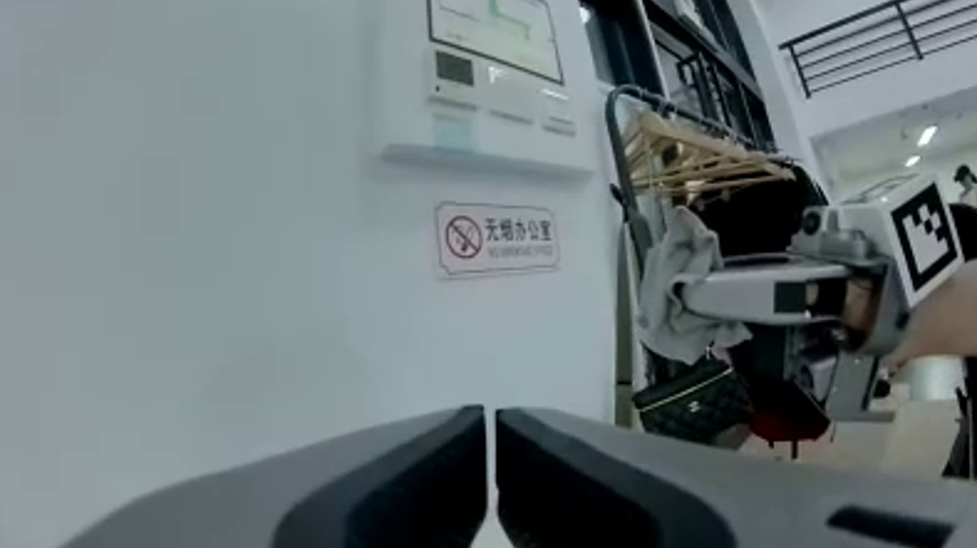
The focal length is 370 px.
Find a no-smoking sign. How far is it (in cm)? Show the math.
Position in the image: (477, 236)
Opposite edges: (498, 207), (498, 274)
Apparent size = 274 - 207 = 67 px
Actual size ~ 11.1 cm
Depth = focal length * actual size / apparent size = 370 * 11.1 / 67 = 61.3 cm
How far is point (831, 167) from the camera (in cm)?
427.0
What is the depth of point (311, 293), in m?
0.417
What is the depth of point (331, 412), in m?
0.396
